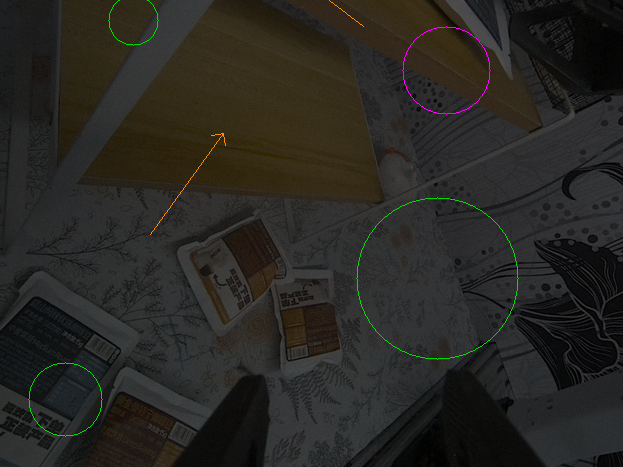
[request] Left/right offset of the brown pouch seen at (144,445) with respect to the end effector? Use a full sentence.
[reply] In the left-right direction, the brown pouch seen at (144,445) is displaced from the claw by 16.5 cm left.
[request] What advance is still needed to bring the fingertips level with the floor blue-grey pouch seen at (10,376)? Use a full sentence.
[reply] The forward offset of the floor blue-grey pouch seen at (10,376) from the gripper's fingertips along the approach axis is 11.7 cm.
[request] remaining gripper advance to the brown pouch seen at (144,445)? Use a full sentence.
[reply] The fingertips would come level with the brown pouch seen at (144,445) after a forward move of 10.9 cm.
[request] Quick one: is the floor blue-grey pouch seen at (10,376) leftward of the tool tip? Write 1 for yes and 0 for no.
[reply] 1
